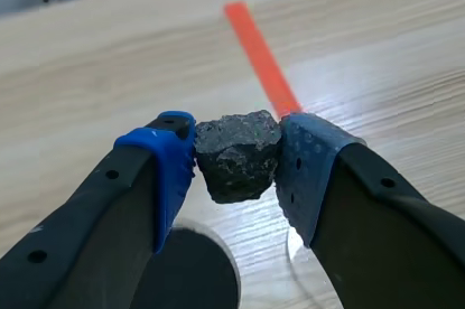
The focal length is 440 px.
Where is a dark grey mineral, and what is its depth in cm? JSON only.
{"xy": [239, 147], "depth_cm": 12.8}
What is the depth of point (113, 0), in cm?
42.5
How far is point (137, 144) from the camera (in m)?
0.115
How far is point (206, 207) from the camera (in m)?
0.304
